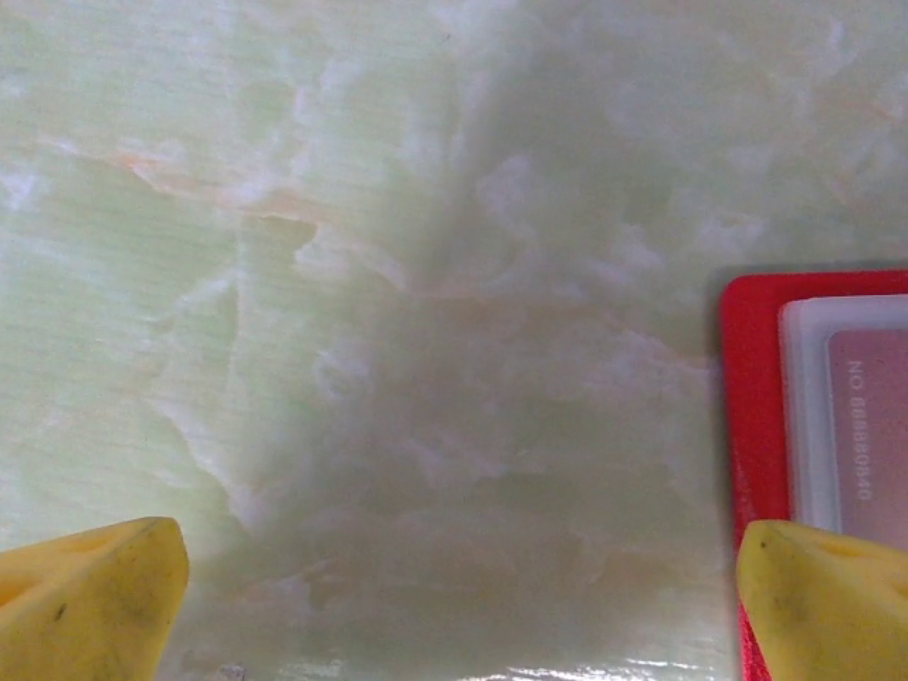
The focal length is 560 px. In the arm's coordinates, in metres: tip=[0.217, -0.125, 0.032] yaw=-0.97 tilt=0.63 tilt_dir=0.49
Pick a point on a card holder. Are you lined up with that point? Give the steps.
Card holder: pixel (752, 412)
Going straight down, the gripper lands at: (453, 495)
Gap right in the picture ≈ 0.061 m
Gap up in the picture ≈ 0.018 m
Picture right, in the arm's axes = (cos(yaw), sin(yaw)) = (cos(-0.97), sin(-0.97)) = (0.565, -0.825)
Picture up, in the arm's axes = (-sin(yaw), cos(yaw)) = (0.825, 0.565)
Move = gap right · picture right + gap up · picture up = 0.061 · (0.565, -0.825) + 0.018 · (0.825, 0.565) = (0.049, -0.040) m
Target = tip + move = (0.217, -0.125) + (0.049, -0.040) = (0.266, -0.165) m
Length of the move = √(0.049² + (-0.040)²) = 0.063 m
Lined up (within 0.02 m)? 0.063 ≥ 0.02, so no
